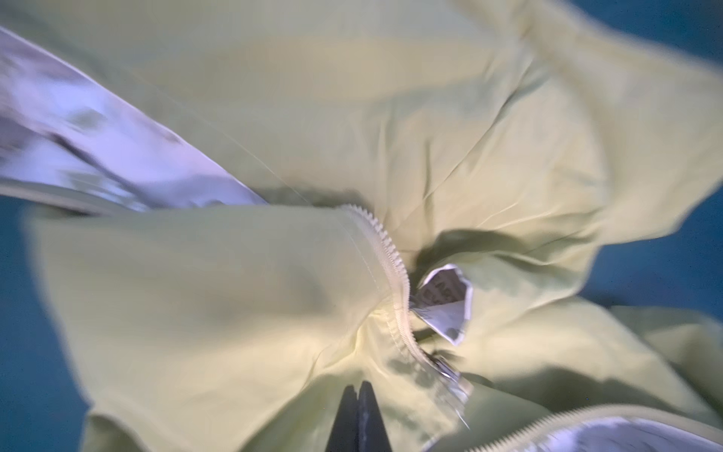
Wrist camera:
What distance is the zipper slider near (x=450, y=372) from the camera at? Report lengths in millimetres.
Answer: The camera is 160 mm from the zipper slider near (x=450, y=372).
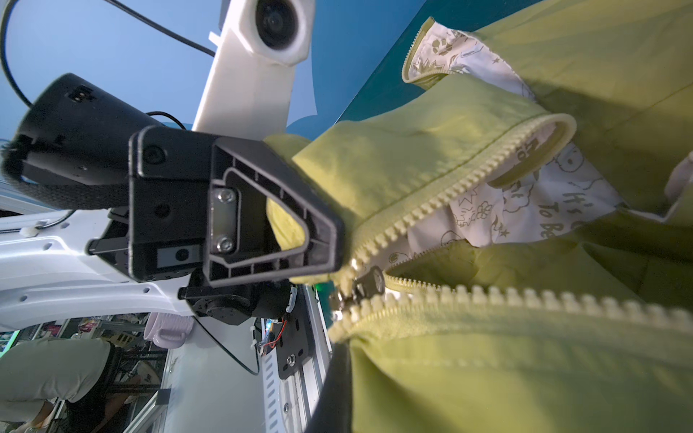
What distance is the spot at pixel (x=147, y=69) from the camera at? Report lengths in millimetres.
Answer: The camera is 428 mm from the spot at pixel (x=147, y=69).
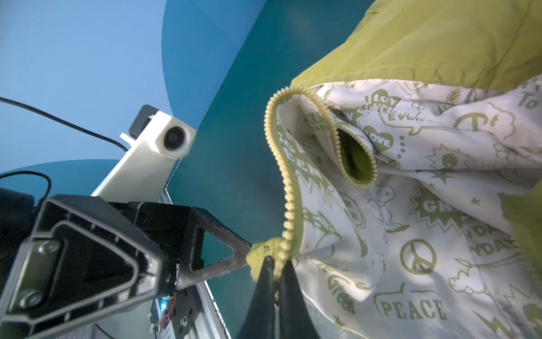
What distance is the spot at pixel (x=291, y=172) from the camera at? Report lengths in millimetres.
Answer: The camera is 94 mm from the spot at pixel (x=291, y=172).
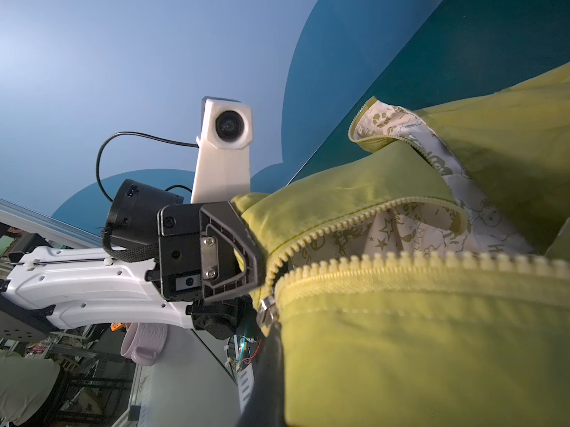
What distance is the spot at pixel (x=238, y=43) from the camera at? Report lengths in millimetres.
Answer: The camera is 495 mm from the spot at pixel (x=238, y=43).
